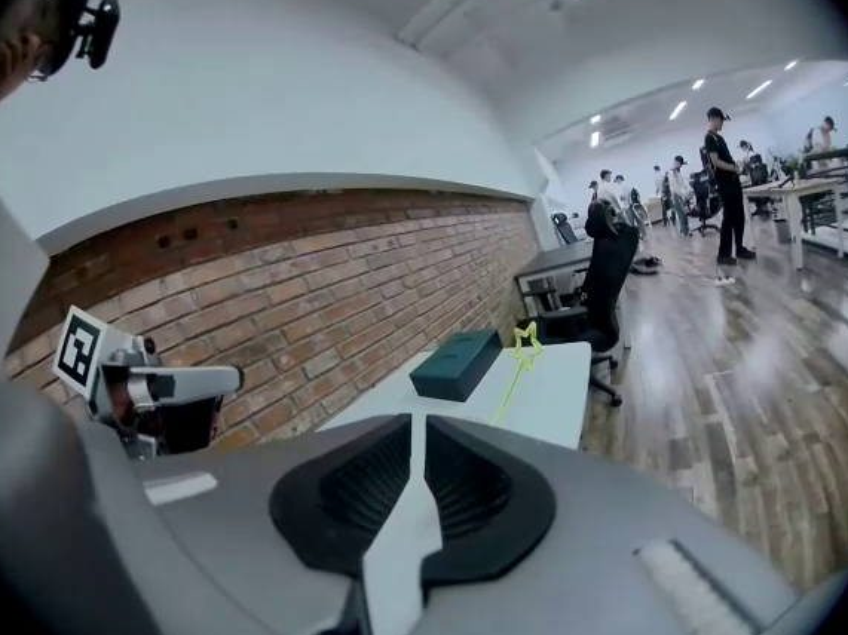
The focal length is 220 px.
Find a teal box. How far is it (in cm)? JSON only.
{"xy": [456, 362], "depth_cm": 52.0}
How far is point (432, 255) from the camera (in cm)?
105.9
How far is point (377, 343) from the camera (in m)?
0.763
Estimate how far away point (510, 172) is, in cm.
188.3
